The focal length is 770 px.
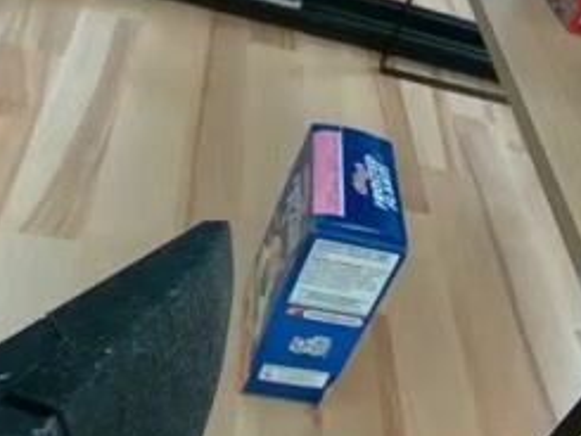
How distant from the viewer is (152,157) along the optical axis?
0.499 metres

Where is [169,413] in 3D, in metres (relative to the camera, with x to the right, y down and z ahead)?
(-0.012, 0.020, 0.085)

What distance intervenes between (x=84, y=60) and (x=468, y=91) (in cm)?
32.8

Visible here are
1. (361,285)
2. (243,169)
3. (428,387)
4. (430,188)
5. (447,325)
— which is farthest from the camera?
(430,188)

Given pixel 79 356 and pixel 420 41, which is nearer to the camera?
pixel 79 356

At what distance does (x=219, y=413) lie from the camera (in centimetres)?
38.5

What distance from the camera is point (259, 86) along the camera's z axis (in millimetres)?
588

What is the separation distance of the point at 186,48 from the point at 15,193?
0.667ft

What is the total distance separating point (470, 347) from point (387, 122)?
0.213 m

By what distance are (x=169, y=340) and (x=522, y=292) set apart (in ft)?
1.499

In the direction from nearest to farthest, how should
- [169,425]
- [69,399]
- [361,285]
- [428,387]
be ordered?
1. [69,399]
2. [169,425]
3. [361,285]
4. [428,387]

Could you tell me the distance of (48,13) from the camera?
57.8cm

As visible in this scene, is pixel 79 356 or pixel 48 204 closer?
pixel 79 356

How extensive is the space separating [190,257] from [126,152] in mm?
414

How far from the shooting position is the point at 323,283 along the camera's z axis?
337 millimetres

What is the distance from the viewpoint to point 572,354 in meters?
0.479

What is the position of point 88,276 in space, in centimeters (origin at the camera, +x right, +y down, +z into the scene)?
(-10.3, 2.9, 42.1)

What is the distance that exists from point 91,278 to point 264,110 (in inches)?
7.95

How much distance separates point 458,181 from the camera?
22.60 inches

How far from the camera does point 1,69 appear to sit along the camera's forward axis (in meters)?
0.516

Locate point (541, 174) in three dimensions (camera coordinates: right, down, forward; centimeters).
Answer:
(12.0, -2.1, 35.7)

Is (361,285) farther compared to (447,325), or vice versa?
(447,325)

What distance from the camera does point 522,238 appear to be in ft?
1.790
